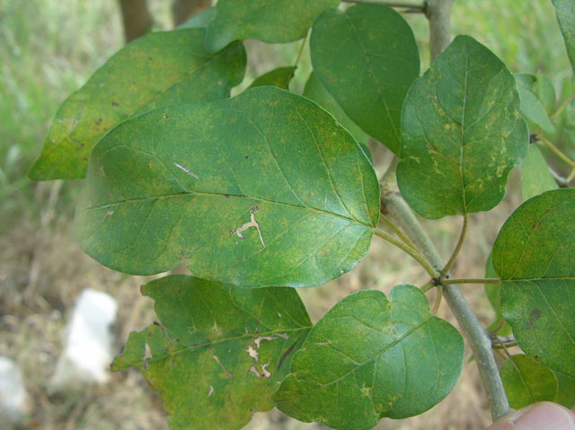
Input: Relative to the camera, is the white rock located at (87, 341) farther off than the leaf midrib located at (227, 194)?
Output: Yes
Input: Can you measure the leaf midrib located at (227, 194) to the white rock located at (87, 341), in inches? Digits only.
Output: 21.8
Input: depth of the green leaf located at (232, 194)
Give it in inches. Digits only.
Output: 8.3
